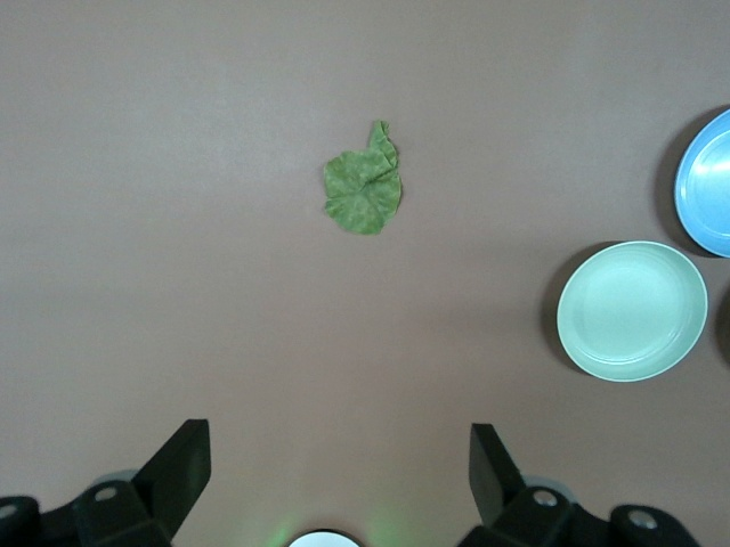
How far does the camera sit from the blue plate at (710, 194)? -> It's about 0.570 metres away.
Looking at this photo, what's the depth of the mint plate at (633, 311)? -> Its depth is about 0.603 metres.
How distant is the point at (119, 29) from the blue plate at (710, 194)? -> I'd say 0.797 metres.
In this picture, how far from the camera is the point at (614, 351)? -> Roughly 0.615 metres from the viewpoint.
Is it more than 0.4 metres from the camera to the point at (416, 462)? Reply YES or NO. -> YES
